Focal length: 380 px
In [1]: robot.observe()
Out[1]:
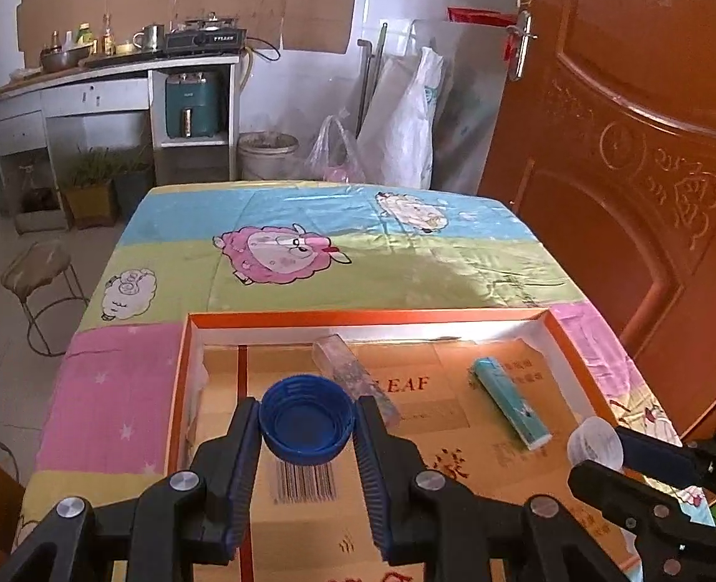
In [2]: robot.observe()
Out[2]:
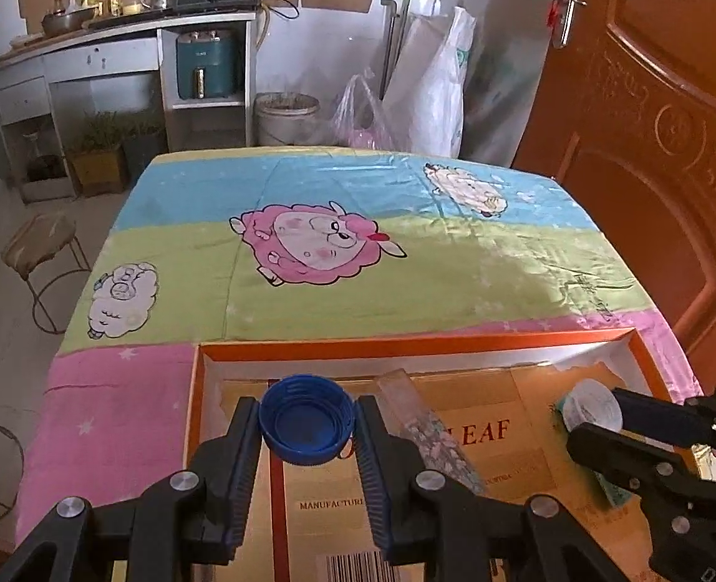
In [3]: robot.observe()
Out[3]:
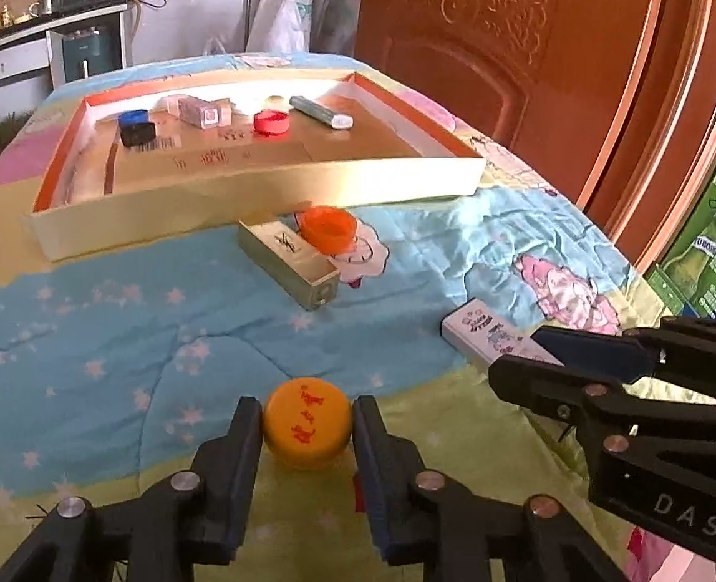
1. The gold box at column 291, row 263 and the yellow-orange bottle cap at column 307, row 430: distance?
Somewhere around 8.4 centimetres.
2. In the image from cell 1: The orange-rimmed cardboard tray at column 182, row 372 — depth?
Roughly 21.1 centimetres.
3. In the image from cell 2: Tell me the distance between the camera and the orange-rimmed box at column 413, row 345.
It's 19.9 centimetres away.
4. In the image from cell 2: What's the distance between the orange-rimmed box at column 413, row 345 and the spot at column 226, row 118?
Around 149.3 centimetres, point to point.
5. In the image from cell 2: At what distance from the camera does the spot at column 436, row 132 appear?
It's roughly 119.3 centimetres from the lens.
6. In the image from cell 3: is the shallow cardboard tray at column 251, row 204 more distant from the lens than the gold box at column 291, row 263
Yep.
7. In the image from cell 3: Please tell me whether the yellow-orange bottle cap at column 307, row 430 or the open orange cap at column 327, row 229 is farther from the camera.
It's the open orange cap.
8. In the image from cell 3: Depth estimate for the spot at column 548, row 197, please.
I'd say 32.9 centimetres.
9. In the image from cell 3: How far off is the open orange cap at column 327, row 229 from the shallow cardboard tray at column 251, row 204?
About 4.5 centimetres.
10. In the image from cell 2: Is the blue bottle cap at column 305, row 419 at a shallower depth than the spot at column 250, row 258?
Yep.
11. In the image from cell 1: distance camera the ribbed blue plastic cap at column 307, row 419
Roughly 11.5 centimetres.
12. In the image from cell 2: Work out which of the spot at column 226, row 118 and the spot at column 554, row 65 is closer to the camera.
The spot at column 554, row 65, by the look of it.
